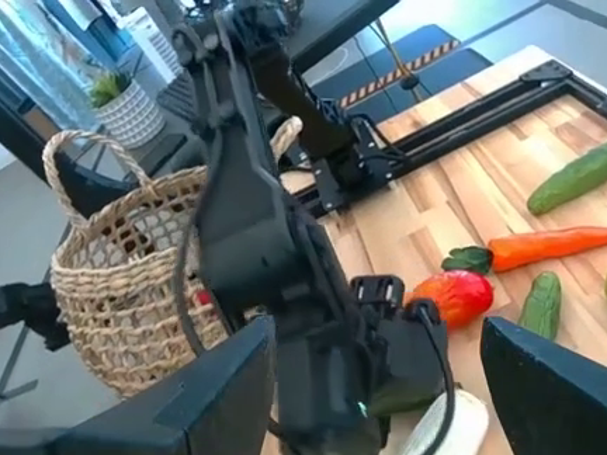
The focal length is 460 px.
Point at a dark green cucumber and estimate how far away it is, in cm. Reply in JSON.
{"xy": [603, 163], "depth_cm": 55.5}
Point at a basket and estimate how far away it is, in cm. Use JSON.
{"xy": [138, 233], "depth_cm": 69.7}
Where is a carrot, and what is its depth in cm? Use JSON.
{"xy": [519, 250], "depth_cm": 52.3}
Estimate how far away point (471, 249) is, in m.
0.543
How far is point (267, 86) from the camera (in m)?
0.496
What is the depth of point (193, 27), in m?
0.333
